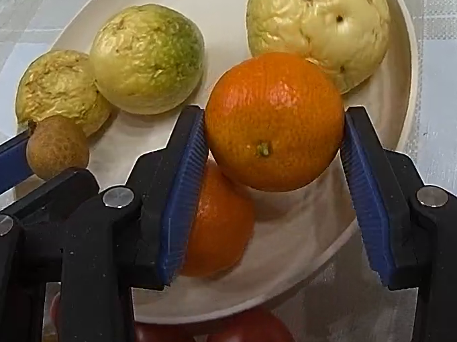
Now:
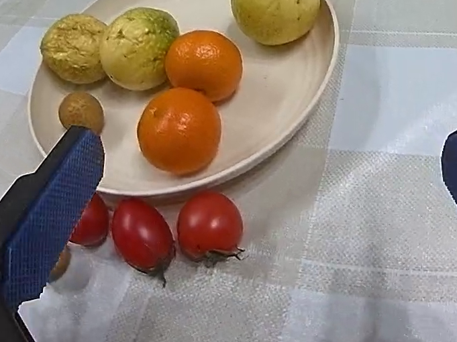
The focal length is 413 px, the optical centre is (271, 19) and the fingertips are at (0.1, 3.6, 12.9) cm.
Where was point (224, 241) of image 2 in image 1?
out of view
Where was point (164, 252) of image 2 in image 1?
out of view
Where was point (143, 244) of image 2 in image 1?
out of view
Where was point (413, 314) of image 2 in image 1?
out of view
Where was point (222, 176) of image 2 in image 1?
[272, 287]
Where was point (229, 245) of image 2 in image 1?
out of view
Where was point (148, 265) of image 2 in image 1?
out of view
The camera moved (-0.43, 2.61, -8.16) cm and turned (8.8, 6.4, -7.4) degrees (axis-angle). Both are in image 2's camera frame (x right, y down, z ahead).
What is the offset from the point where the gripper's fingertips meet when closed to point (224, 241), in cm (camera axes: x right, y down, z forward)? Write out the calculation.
Same point in image 1: out of view, so can't triangulate
Depth by eye ≈ 14.9 cm
Right of the camera ≈ -1.9 cm
Down from the camera ≈ 9.0 cm
From the fingertips = (right, down, depth) − fingertips = (-1.9, 9.0, 14.9) − (0.1, 3.6, 12.9) = (-2.0, 5.4, 2.0) cm
Would the fingertips close on that exact spot? no
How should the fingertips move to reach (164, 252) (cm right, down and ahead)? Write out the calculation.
Same point in image 1: out of view, so can't triangulate
Depth by eye ≈ 15.1 cm
Right of the camera ≈ -4.5 cm
Down from the camera ≈ 9.9 cm
From the fingertips = (right, down, depth) − fingertips = (-4.5, 9.9, 15.1) − (0.1, 3.6, 12.9) = (-4.6, 6.3, 2.2) cm
Would the fingertips close on that exact spot? no
